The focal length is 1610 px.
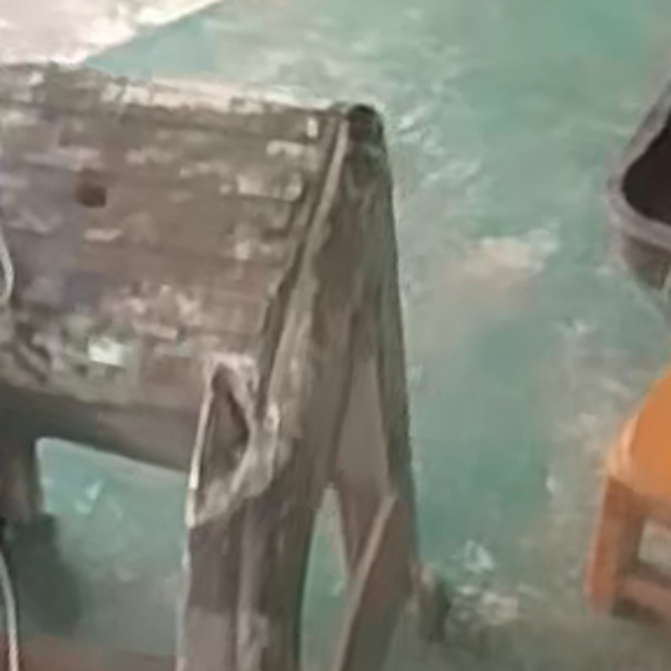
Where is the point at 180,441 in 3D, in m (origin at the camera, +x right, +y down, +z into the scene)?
(-0.125, 0.086, 1.299)

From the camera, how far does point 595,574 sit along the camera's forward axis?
144.7 cm

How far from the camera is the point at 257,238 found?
0.96 metres

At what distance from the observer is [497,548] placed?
1523 millimetres

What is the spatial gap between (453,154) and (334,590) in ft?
1.93

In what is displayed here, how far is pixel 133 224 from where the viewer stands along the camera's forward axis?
3.158ft

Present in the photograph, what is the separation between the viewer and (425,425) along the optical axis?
1.65 meters

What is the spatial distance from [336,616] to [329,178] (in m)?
0.56

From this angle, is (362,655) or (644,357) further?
(644,357)

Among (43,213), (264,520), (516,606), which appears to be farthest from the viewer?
(516,606)

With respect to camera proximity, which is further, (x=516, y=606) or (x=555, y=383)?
(x=555, y=383)

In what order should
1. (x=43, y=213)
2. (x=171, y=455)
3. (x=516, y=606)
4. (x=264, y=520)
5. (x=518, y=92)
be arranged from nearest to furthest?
(x=264, y=520)
(x=43, y=213)
(x=171, y=455)
(x=516, y=606)
(x=518, y=92)

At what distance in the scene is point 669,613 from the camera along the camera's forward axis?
1.44 metres

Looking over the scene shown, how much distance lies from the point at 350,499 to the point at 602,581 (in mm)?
243

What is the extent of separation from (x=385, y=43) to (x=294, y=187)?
1026 mm

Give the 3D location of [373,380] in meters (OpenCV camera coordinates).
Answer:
(0.033, 0.039, 1.372)

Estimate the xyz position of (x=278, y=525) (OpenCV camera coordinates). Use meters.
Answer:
(-0.032, 0.107, 0.901)

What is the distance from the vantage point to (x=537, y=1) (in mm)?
1930

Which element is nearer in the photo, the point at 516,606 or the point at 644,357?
the point at 516,606

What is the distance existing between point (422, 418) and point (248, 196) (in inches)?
28.00

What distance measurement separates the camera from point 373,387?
4.516 ft

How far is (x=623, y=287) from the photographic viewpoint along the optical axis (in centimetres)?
167.5

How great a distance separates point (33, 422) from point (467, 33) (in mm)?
840
